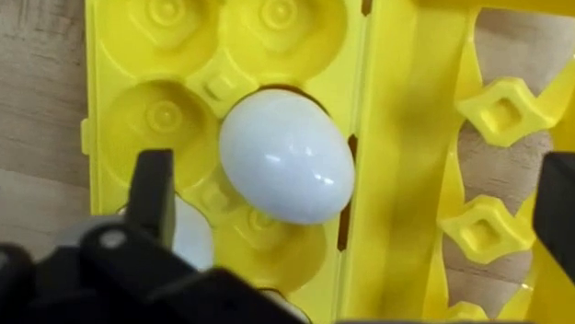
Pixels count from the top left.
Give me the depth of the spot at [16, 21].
~270 millimetres
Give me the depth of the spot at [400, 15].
~271 millimetres
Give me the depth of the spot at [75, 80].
~282 millimetres
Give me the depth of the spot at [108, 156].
~265 millimetres
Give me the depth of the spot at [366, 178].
~288 millimetres
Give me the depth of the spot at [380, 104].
~277 millimetres
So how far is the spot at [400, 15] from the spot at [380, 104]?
~37 millimetres
